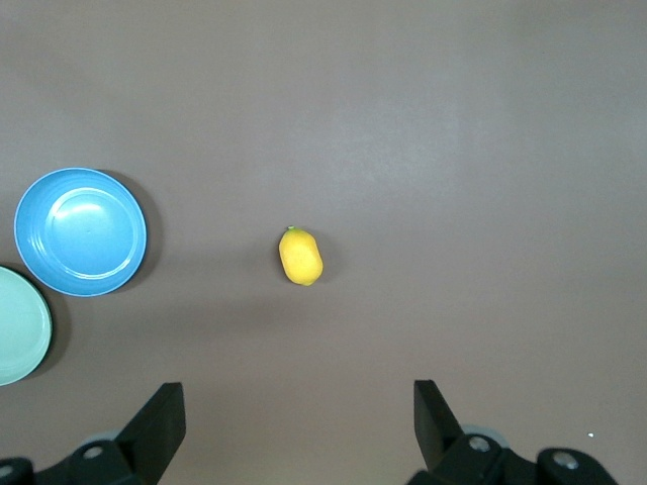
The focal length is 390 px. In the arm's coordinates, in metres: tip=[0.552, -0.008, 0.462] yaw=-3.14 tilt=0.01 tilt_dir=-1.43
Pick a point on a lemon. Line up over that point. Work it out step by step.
Lemon: pixel (300, 256)
Going straight down, the gripper lands at: (315, 253)
Error right in the picture ≈ -0.022 m
Error up in the picture ≈ -0.002 m
Picture right, in the arm's axes = (cos(yaw), sin(yaw)) = (cos(-3.14), sin(-3.14)) = (-1.000, -0.002)
Picture up, in the arm's axes = (-sin(yaw), cos(yaw)) = (0.002, -1.000)
Move = error right * picture right + error up * picture up = -0.022 * (-1.000, -0.002) + (-0.002) * (0.002, -1.000) = (0.022, 0.002) m
New position = tip + move = (0.552, -0.008) + (0.022, 0.002) = (0.574, -0.006) m
Distance to move = sqrt(0.022^2 + 0.002^2) = 0.022 m
Lined up before moving (within 0.02 m)? 0.022 >= 0.02, so no
